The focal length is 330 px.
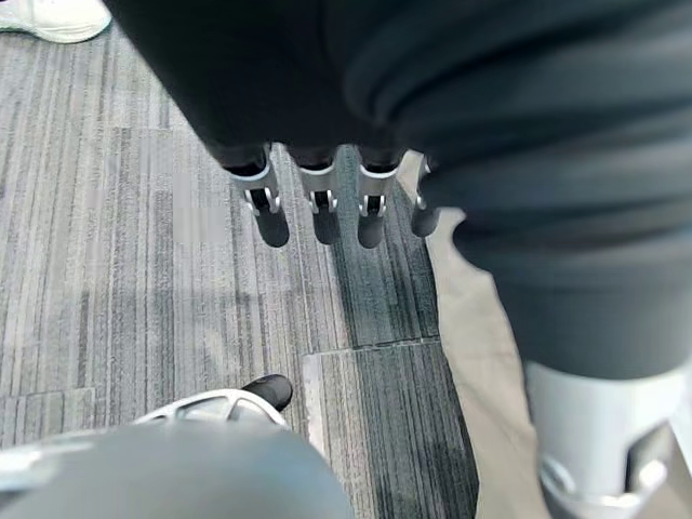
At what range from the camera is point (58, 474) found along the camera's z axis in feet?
0.498

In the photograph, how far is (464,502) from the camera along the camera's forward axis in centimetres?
54.3

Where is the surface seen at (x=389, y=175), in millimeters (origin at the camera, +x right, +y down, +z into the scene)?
(16, -44, 154)

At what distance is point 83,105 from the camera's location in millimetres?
575

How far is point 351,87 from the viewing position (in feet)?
0.206

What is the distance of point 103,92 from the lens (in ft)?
1.935

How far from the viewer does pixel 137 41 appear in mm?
63

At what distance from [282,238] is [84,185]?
0.554 metres

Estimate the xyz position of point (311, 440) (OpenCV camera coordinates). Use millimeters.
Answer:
(-68, 270, 516)

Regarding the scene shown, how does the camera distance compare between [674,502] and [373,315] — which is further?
[373,315]

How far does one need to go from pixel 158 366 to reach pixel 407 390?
0.398 m

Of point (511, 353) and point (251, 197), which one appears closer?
point (251, 197)

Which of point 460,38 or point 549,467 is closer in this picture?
point 460,38

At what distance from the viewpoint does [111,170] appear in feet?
1.815

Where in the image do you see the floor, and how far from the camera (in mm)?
(129,270), 515 mm

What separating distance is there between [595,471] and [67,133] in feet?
2.550

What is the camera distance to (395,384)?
1.853 feet

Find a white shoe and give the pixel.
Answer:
(48, 16)

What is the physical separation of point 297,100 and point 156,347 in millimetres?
535
